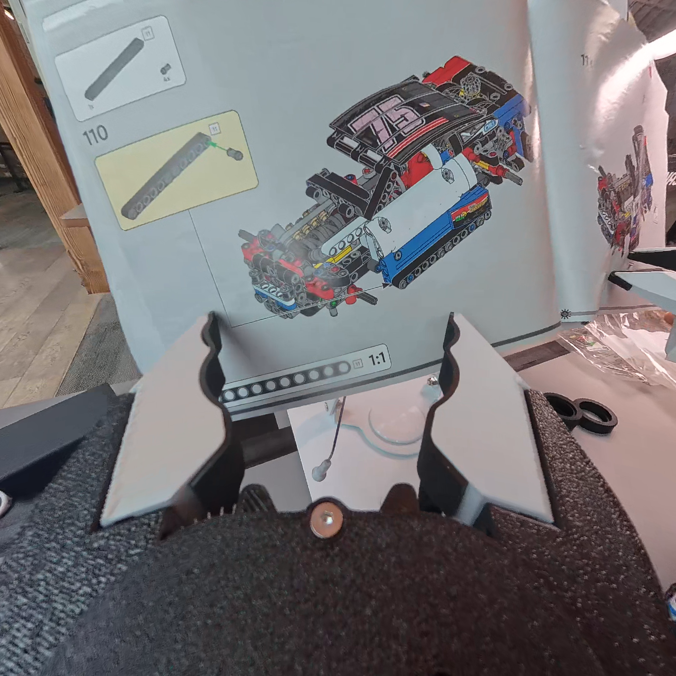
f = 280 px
Give me the range from the camera to the surface at (x=113, y=327). [meters] About 1.66 meters.
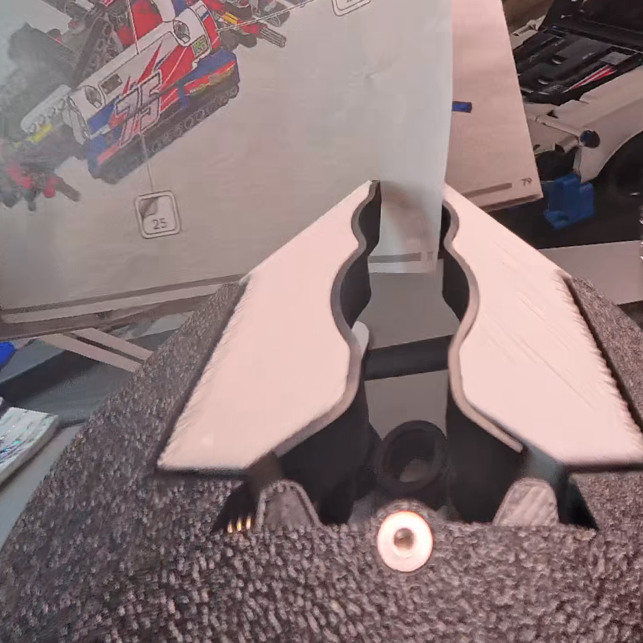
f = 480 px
Give me the range from the camera to the surface at (x=550, y=79). [meters] About 0.25 meters.
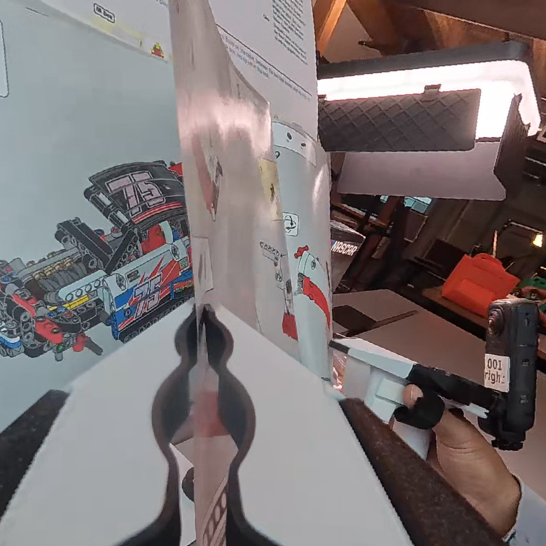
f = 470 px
Give me the range from the camera to the lamp panel located at (x=434, y=98). [meters] About 0.52 meters.
